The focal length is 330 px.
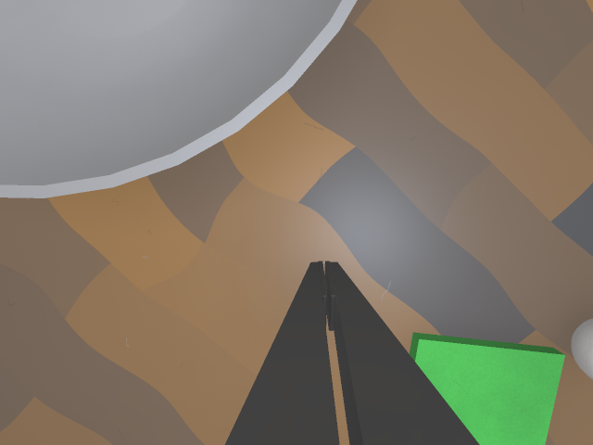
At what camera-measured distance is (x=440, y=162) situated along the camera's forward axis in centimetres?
12.9

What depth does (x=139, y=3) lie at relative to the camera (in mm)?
115

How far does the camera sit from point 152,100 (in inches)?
4.24

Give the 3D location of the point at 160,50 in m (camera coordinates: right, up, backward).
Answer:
(-0.048, 0.060, -0.116)

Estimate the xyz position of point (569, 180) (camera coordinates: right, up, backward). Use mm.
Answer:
(108, 17, -131)

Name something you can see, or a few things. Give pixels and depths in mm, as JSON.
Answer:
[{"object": "tile", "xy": [493, 385], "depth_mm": 133}]

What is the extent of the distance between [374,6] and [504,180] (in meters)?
0.083

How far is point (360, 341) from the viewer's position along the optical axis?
0.287 feet

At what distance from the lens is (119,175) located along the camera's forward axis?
0.078 m

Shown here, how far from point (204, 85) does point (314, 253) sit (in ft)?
0.235

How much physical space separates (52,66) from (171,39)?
0.042 m

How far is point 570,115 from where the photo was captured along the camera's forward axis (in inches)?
5.04

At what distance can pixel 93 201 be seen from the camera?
0.126m

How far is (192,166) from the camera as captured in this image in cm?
12.6

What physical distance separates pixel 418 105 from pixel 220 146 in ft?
0.252
